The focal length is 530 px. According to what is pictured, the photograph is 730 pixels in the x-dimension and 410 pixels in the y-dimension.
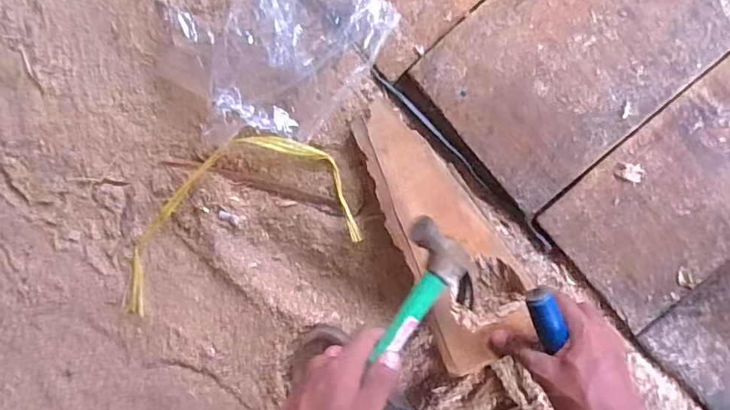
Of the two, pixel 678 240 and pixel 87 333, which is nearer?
pixel 678 240

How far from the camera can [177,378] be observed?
0.608 metres

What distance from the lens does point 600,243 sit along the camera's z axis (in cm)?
51.0

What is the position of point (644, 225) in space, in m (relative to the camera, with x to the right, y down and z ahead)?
(0.268, 0.020, 0.503)

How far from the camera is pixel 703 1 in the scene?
48.4 cm

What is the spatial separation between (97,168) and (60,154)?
47 mm

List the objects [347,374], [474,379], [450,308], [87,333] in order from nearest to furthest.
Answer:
[347,374], [450,308], [474,379], [87,333]

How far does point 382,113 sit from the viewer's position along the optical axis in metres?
0.522

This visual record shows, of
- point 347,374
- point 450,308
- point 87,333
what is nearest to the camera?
point 347,374

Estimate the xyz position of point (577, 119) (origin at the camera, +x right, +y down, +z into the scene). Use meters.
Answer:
(0.203, -0.082, 0.505)

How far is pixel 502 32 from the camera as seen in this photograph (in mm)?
506

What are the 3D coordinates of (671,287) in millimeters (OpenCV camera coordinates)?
(295, 79, 503)

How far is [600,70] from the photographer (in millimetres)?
499

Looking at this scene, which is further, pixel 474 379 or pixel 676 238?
pixel 474 379

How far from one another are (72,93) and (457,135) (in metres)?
0.426

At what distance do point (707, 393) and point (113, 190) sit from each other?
2.135 ft

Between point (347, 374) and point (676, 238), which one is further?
point (676, 238)

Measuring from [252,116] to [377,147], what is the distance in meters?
0.126

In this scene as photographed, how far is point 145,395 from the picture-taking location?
0.614 m

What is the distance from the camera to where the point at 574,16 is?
49.9cm

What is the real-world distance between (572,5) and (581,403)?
0.355m

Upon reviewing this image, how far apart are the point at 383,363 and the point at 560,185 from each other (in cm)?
24.6

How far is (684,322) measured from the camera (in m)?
0.502
